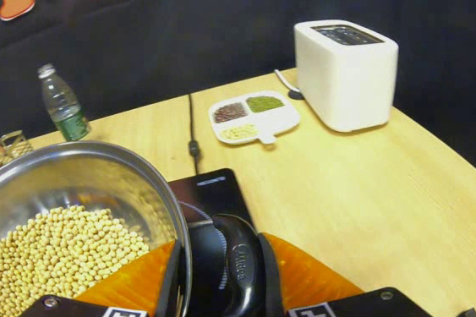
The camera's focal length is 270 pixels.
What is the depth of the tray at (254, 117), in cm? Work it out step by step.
True size: about 15.6 cm
Edge pixels: (212, 129), (295, 110)
Size in the image = sqrt((295 - 212)^2 + (129 - 110)^2) = 85 px
Distance = focal length * true size / size in the image = 270 * 15.6 / 85 = 49.6 cm
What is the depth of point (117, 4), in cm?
60.4
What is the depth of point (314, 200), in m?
0.31
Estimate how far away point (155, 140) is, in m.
0.53
